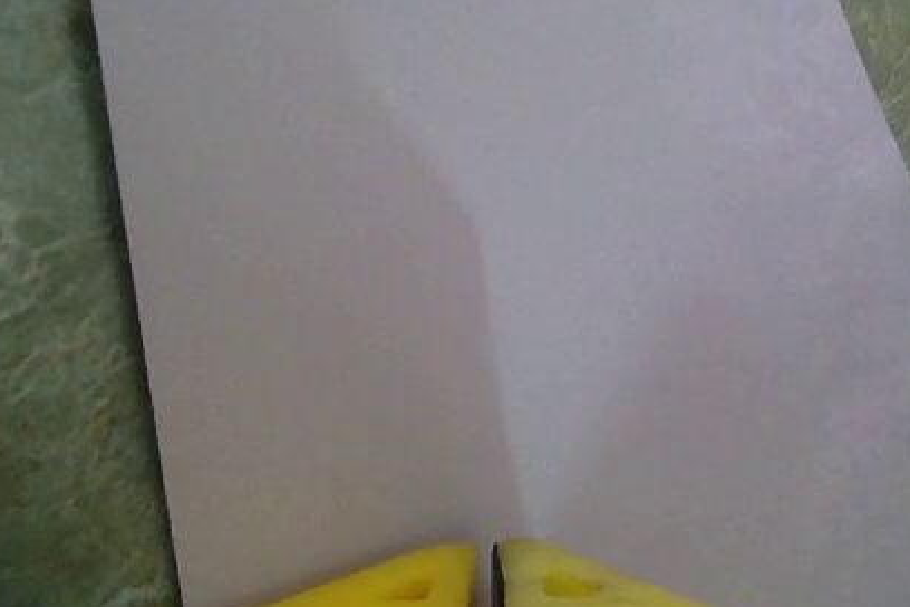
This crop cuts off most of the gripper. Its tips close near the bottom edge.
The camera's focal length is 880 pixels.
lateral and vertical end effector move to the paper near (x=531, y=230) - Right 0.2 inches; up 1.3 inches
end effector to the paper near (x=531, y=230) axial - 0.8 inches
